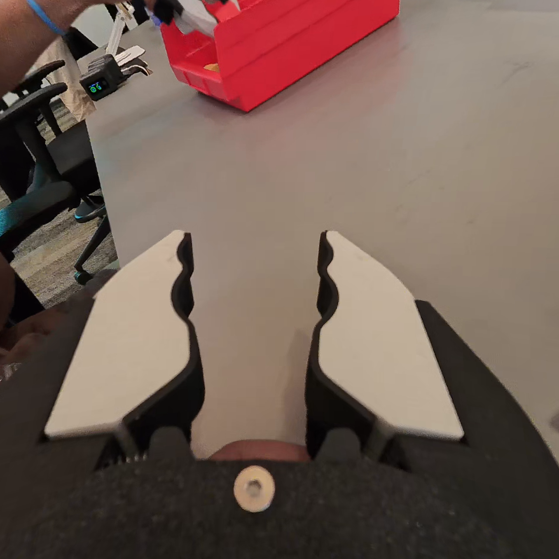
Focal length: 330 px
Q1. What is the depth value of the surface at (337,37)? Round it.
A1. Close to 42 centimeters.

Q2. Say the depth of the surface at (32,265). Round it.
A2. That's 171 centimeters.

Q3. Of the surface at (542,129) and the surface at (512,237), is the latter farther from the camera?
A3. No

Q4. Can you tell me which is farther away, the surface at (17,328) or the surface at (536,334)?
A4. Probably the surface at (17,328).

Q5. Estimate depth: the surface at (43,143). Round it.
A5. About 94 centimeters from the camera.

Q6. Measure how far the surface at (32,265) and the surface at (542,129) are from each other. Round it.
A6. Looks like 212 centimeters.

